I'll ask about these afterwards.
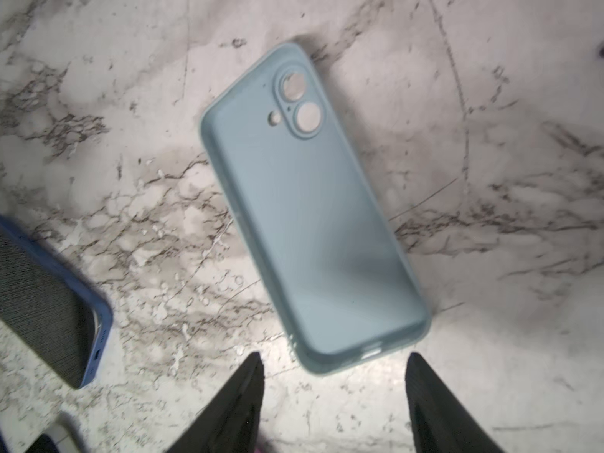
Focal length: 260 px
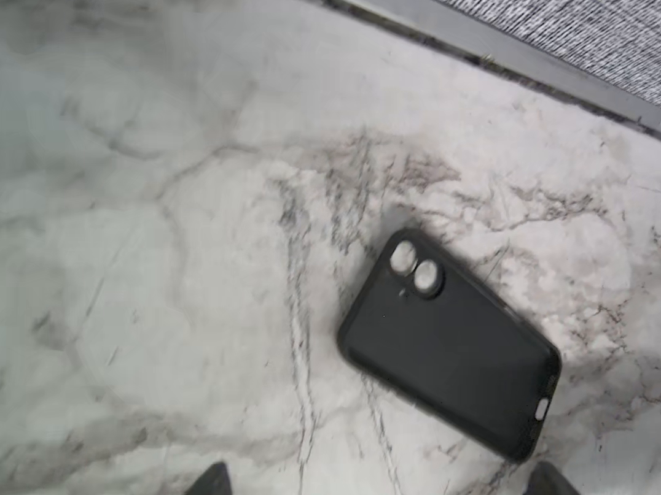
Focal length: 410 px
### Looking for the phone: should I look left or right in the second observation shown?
Right

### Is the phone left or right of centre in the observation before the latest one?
Left

